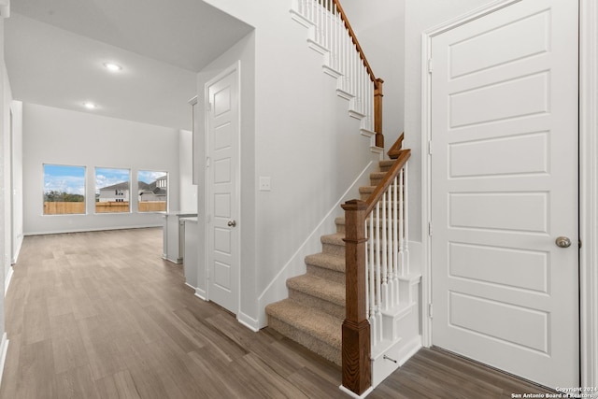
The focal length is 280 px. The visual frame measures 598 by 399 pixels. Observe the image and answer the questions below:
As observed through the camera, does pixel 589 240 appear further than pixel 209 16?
No

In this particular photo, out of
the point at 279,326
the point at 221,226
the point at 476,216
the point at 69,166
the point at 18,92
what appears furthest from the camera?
the point at 69,166

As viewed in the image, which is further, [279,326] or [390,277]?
[279,326]

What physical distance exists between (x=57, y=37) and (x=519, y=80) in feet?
15.4

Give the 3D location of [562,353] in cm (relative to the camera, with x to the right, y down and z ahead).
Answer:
(155, 91, 167)

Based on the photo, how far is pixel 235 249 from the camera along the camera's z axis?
2.72 meters

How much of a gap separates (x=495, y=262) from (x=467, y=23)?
1681 mm

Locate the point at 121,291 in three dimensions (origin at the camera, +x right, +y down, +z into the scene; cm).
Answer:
(-214, 111, 343)

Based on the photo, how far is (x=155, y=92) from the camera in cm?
530

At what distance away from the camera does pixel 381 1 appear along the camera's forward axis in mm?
4945

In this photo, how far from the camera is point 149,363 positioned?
1983 millimetres

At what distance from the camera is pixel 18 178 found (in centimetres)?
609

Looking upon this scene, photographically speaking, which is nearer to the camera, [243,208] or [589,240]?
[589,240]

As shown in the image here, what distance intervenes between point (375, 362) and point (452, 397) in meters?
0.46

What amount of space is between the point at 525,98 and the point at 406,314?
1629mm

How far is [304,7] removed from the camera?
293 centimetres

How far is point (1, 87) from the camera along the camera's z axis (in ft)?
7.02

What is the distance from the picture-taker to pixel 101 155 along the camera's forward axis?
903cm

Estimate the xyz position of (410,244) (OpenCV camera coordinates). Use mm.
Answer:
(894, 359, 2270)

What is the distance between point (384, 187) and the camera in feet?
6.48

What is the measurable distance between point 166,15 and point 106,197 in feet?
29.4

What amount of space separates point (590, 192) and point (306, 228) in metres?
2.08

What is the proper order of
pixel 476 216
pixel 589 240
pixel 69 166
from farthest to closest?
pixel 69 166 → pixel 476 216 → pixel 589 240
